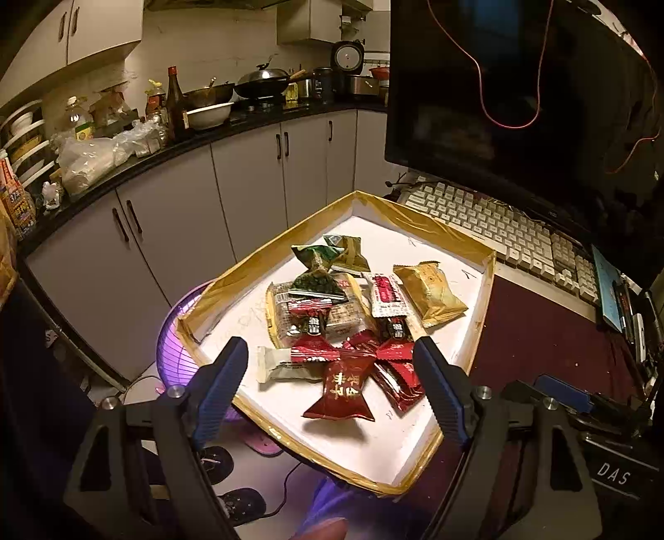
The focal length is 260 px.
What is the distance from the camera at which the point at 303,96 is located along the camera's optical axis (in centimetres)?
150.7

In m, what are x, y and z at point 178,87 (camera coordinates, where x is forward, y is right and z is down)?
(0.549, -0.489, -0.606)

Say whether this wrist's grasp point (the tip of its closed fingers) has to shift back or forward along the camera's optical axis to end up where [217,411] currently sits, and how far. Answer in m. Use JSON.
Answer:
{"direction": "back", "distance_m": 0.055}

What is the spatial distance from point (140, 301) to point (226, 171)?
0.60 meters

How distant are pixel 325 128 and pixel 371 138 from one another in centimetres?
40.3

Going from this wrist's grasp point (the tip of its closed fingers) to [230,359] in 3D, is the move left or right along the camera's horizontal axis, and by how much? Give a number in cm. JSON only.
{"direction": "left", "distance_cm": 3.9}

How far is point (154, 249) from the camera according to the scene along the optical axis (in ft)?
2.43

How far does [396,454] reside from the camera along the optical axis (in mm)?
156

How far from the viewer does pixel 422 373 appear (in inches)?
3.93

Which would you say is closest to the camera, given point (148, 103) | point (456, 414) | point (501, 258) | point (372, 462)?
point (456, 414)

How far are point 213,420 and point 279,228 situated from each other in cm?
130.8

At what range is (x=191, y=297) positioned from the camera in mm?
456

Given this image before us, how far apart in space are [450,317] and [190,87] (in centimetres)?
149.0

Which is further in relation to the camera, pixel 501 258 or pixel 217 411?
pixel 501 258

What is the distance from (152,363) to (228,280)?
1020 millimetres

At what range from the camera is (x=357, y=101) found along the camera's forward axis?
1.44 meters

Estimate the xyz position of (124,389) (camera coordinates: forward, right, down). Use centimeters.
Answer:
(75.7, -89.4, 50.0)

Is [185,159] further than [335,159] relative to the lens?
No

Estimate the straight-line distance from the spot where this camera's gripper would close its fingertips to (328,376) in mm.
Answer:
59

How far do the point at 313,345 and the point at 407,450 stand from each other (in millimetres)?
115

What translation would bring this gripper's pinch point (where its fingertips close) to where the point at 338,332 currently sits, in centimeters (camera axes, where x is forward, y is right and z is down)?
(9.6, 0.9, 1.7)

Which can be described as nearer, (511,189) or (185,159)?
(511,189)

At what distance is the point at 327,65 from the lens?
1635 millimetres

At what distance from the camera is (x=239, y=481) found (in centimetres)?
61.3

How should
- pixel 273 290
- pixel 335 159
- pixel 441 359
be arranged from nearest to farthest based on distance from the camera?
pixel 441 359 → pixel 273 290 → pixel 335 159

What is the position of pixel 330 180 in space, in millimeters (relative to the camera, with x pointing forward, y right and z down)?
(1552, 8, -597)

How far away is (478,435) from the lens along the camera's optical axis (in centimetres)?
5.2
